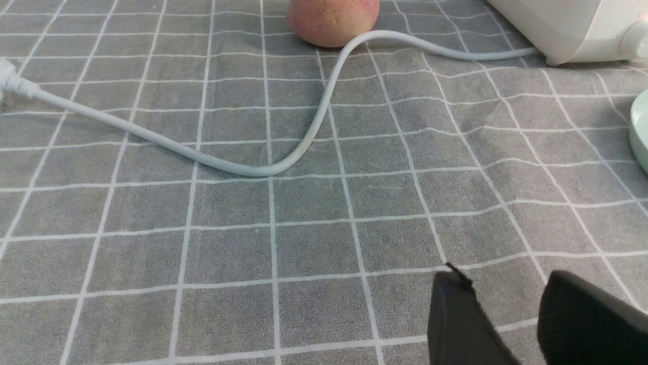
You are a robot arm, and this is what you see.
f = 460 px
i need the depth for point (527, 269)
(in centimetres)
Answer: About 26.4 cm
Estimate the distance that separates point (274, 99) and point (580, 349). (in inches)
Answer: About 11.4 in
